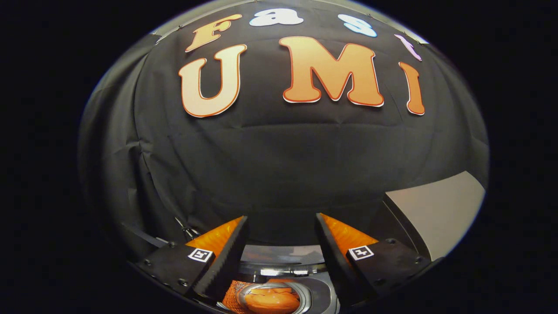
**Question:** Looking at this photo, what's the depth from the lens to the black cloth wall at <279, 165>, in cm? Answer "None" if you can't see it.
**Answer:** 46.3 cm

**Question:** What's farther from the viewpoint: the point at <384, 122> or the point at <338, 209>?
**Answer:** the point at <338, 209>

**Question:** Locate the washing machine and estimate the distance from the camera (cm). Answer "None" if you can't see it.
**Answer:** None

